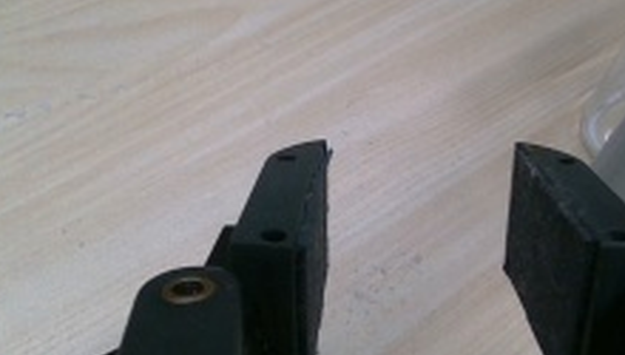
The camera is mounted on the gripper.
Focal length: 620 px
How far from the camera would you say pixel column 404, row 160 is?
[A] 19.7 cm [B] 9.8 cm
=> [A]
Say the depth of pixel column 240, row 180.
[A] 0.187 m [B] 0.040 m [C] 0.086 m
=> [A]
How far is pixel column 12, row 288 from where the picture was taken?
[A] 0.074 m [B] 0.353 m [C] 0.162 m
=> [C]
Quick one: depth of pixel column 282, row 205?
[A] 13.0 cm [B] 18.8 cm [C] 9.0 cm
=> [C]
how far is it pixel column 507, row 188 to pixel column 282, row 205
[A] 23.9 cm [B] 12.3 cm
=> [B]
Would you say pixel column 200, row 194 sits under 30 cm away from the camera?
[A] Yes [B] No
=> [A]
